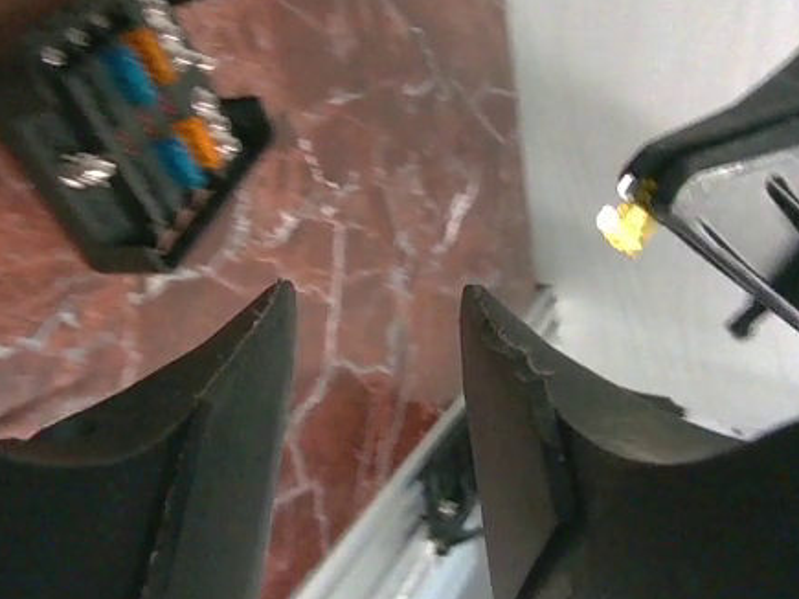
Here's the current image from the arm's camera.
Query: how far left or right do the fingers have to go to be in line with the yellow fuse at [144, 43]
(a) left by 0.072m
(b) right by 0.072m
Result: a
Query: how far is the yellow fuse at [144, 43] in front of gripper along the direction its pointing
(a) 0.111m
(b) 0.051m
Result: a
